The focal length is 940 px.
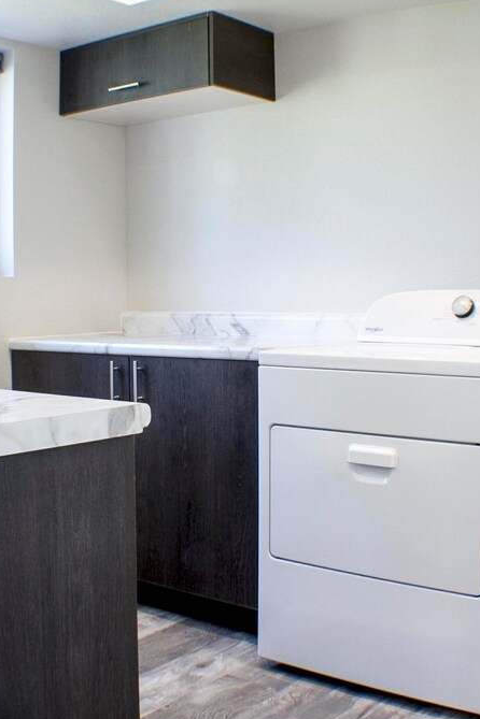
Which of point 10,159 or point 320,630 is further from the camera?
point 10,159

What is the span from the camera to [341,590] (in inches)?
93.6

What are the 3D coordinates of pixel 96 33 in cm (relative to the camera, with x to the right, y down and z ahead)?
(-49, -112, 329)

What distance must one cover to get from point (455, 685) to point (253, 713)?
1.60 feet

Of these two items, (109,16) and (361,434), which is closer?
(361,434)

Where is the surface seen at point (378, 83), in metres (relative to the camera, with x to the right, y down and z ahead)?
(0.44, -0.88, 3.05)

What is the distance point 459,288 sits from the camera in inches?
114

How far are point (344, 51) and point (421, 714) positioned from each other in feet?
6.76

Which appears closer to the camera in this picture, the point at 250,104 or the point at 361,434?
the point at 361,434

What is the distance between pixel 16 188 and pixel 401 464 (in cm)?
186

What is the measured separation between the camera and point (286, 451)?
8.13 ft

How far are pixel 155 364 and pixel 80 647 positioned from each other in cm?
150

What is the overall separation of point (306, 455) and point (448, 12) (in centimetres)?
145

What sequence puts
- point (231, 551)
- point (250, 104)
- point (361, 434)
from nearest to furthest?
point (361, 434) → point (231, 551) → point (250, 104)

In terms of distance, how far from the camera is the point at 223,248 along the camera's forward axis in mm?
3482

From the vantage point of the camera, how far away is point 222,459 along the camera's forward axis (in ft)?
9.09

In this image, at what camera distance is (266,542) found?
254 centimetres

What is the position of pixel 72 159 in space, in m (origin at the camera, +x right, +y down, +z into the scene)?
(-0.64, -0.76, 3.61)

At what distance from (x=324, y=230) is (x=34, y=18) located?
116cm

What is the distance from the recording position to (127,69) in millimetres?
3259

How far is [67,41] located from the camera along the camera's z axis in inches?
133

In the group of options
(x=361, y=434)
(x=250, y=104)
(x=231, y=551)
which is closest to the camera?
(x=361, y=434)

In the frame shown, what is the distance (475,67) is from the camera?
2848 mm
